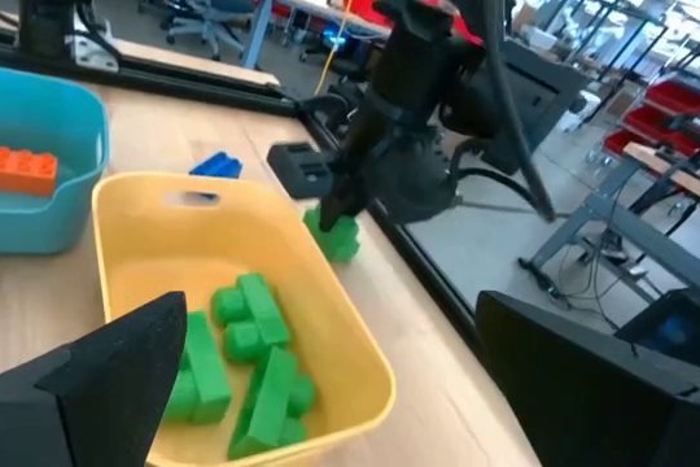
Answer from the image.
To slide the orange block located at x=1, y=169 away from the centre of the photo, which side of it should you push on, left or right?
right
A guess about which side of the blue block located at x=221, y=166 the green block located at x=336, y=241 is on turned out correct. Which side was guessed, right or left?
right
Would moving the orange block located at x=1, y=169 leftward in the camera view bring it horizontally closer to the green block located at x=336, y=241?
no
Would it be a mistake to say the blue block located at x=221, y=166 is farther from the camera than the small green brick located at x=258, y=436?
no
Which way should a virtual pan shift the view, left or right, so that the blue block located at x=221, y=166 drifts toward the centre?
left
Assuming the small green brick located at x=258, y=436 and the green block located at x=336, y=241 were identical in real size, which would cover fewer pixels, the green block located at x=336, y=241 or the small green brick located at x=258, y=436?
the green block
